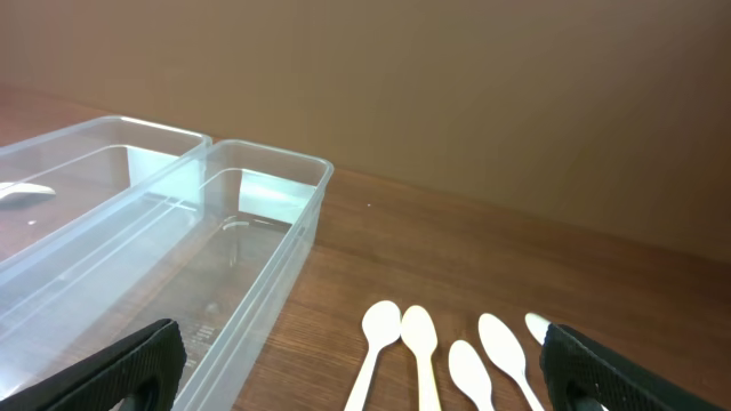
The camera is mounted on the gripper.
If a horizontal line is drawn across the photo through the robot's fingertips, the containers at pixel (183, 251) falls above it.
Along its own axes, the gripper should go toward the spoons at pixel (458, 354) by 8.6 centimetres to the right and 19.0 centimetres down.
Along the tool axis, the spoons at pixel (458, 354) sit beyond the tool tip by 17.5 centimetres.
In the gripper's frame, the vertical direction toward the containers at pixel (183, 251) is down.
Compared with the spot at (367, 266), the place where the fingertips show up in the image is lower.
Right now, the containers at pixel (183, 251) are 34.0 centimetres from the gripper tips.
